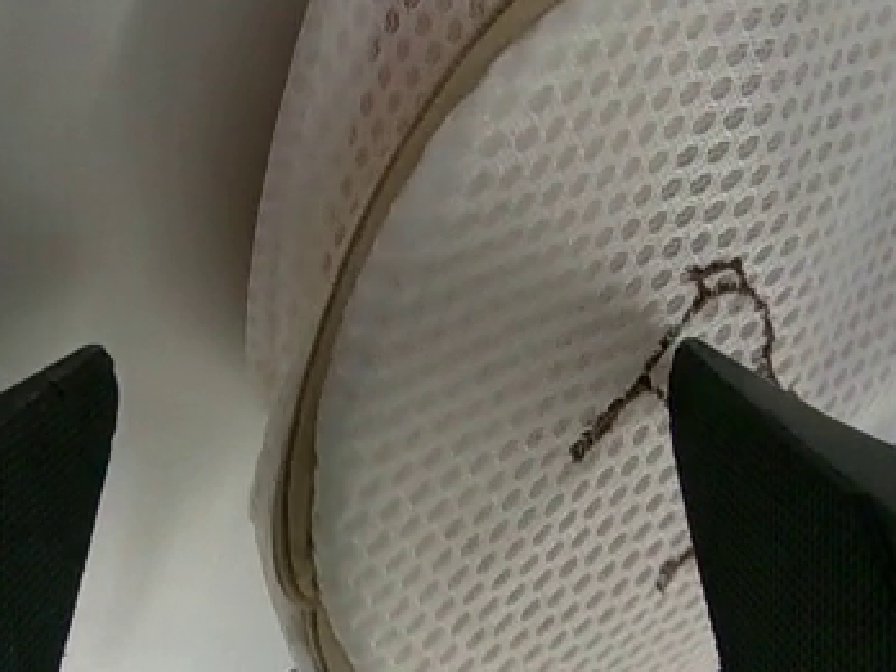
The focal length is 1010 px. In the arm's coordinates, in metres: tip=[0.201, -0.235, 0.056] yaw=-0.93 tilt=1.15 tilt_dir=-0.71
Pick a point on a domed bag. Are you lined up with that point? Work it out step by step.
Domed bag: pixel (655, 68)
Going straight down, the gripper lands at: (381, 364)
Gap right in the picture ≈ 0.027 m
Gap up in the picture ≈ 0.042 m
Picture right, in the arm's axes = (cos(yaw), sin(yaw)) = (cos(-0.93), sin(-0.93)) = (0.598, -0.802)
Picture up, in the arm's axes = (-sin(yaw), cos(yaw)) = (0.802, 0.598)
Move = gap right · picture right + gap up · picture up = 0.027 · (0.598, -0.802) + 0.042 · (0.802, 0.598) = (0.050, 0.003) m
New position = tip + move = (0.201, -0.235) + (0.050, 0.003) = (0.251, -0.232) m
Distance to move = √(0.050² + 0.003²) = 0.050 m
Lined up (within 0.02 m)? 0.050 ≥ 0.02, so no
